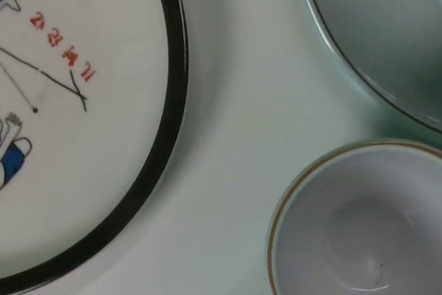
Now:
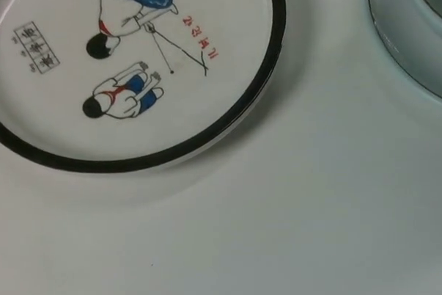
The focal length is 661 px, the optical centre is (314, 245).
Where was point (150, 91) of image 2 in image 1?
[12, 145]
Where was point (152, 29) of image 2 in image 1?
out of view
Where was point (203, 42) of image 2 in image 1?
[69, 55]
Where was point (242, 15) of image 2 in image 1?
[117, 5]
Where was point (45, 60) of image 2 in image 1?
out of view
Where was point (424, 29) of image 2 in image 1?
[387, 0]
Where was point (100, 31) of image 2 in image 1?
out of view
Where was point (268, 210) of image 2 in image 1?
[217, 290]
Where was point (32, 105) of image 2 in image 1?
out of view
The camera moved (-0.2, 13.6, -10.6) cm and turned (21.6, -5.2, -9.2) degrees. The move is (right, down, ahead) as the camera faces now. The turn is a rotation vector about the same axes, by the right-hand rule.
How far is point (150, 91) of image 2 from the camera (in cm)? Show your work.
Same point in image 1: (12, 145)
Lens distortion: small
Without the rotation = (12, 145) rotated by (-21.6, 5.2, 9.2) degrees = (81, 354)
Parallax in y = 354 − 91 = 263 px
Pixels from centre = 354 − 245 = 109 px
Depth = (focal length × move down − pixels from centre × move ahead) / parallax = (661 × 13.6 − 109 × (-10.6)) / 263 = (8989.6 − (-1155.4)) / 263 = 10145 / 263 = 38.6 cm
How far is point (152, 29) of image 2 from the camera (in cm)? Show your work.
Same point in image 1: out of view, so can't triangulate
Depth by eye ≈ 40.0 cm
